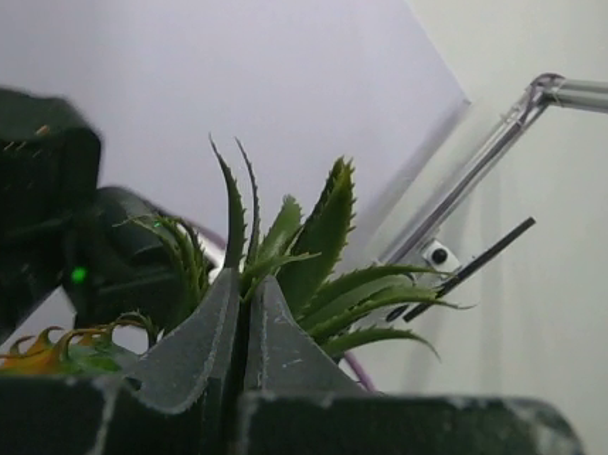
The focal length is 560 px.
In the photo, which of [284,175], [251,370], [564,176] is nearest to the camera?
[251,370]

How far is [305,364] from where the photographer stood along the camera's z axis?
8.5cm

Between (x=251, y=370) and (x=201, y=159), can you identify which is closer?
(x=251, y=370)

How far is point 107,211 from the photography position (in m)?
0.308

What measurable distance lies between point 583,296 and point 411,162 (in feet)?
1.809

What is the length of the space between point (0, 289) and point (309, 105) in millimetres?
615

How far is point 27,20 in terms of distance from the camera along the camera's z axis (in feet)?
1.980

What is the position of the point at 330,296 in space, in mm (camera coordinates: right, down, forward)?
(8, 21, 168)

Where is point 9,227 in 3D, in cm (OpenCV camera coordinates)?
(-13.3, 0.0, 24.2)

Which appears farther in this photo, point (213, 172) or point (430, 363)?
point (430, 363)

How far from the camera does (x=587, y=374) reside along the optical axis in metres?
1.271

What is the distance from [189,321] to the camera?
104mm

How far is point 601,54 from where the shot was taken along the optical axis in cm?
104.2

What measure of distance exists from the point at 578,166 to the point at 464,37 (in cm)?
37.2

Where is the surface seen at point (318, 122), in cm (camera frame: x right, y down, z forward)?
(2.0, -15.6, 82.4)

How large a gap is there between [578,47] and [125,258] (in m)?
0.996

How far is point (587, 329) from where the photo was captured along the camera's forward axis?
1.228 metres

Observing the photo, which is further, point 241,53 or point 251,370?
point 241,53

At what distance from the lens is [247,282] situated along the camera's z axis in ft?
0.437

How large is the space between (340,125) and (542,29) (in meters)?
0.425

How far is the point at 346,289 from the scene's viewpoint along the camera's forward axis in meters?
0.171

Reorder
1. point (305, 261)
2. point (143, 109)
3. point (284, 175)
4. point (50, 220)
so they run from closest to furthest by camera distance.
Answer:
point (305, 261), point (50, 220), point (143, 109), point (284, 175)

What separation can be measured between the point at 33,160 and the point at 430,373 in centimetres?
98.2
